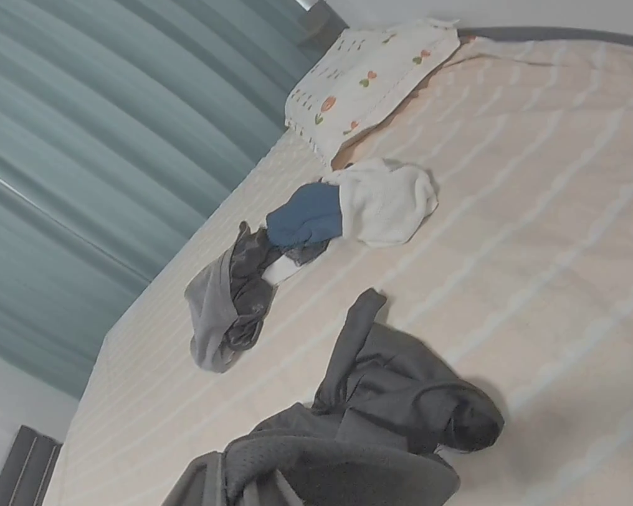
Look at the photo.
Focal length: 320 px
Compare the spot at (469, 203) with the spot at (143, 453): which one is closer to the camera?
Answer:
The spot at (469, 203).
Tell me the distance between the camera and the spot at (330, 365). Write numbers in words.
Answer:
Fifteen inches.
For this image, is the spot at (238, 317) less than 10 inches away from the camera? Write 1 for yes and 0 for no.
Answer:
0
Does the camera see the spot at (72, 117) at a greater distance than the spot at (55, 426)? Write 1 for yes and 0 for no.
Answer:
0
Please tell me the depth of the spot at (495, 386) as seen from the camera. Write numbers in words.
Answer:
Eleven inches.
